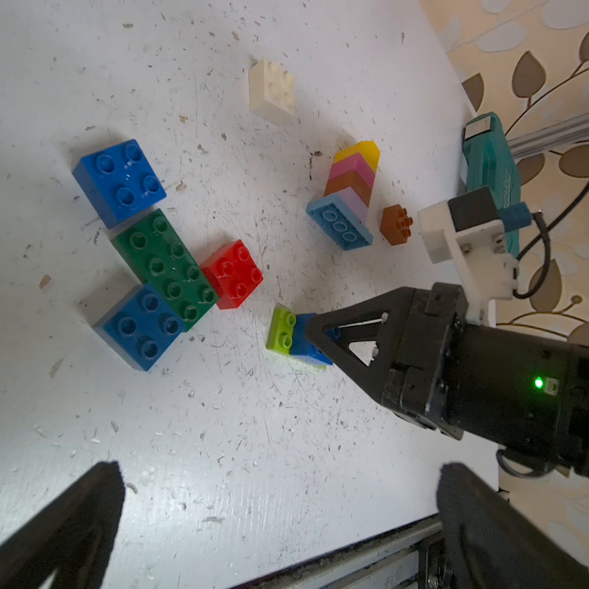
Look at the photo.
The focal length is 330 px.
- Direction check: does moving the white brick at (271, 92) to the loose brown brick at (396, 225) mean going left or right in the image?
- Right.
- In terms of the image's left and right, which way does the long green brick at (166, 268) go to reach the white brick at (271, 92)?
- Right.
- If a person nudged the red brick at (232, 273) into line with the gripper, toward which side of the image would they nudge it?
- Right.
